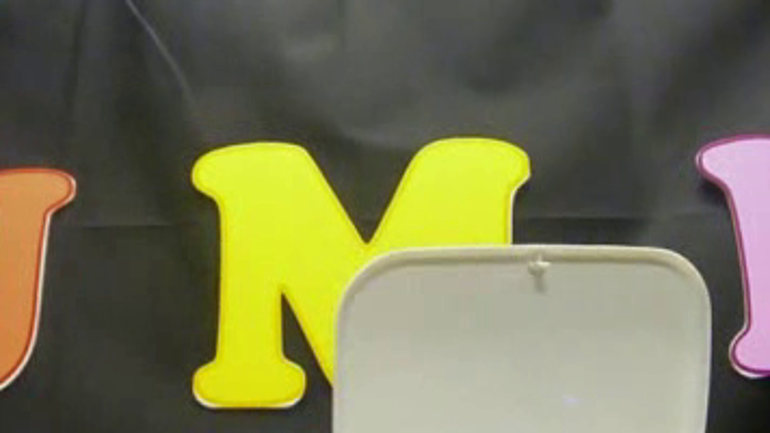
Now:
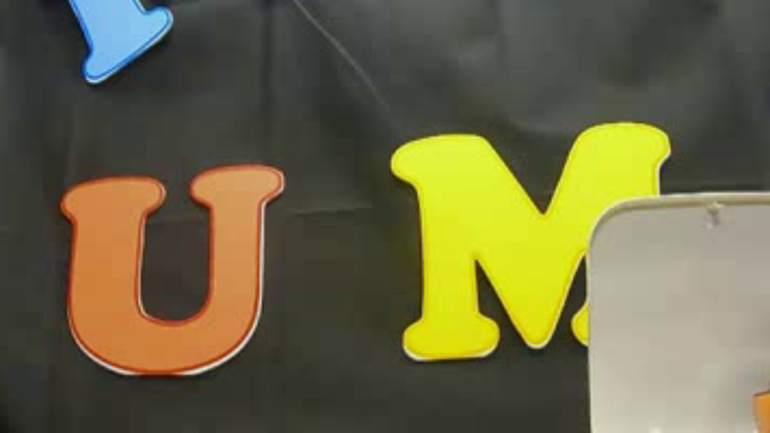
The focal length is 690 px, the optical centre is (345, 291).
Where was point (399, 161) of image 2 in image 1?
[202, 171]
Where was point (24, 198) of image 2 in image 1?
out of view
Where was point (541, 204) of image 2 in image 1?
[365, 230]
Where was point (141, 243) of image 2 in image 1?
out of view
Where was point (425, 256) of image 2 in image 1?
[223, 284]
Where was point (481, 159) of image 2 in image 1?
[298, 173]
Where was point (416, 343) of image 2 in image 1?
[207, 386]
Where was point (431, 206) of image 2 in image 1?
[235, 226]
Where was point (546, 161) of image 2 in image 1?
[376, 179]
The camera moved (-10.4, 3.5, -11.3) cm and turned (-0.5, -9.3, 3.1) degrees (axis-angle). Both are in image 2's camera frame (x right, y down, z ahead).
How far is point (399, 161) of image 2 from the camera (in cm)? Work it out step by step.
Match in image 1: (202, 171)
Lens distortion: too large to triangulate
Depth by eye ≈ 80.9 cm
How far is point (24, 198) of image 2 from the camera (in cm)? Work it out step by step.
Match in image 1: out of view, so can't triangulate
Depth by eye ≈ 84.4 cm
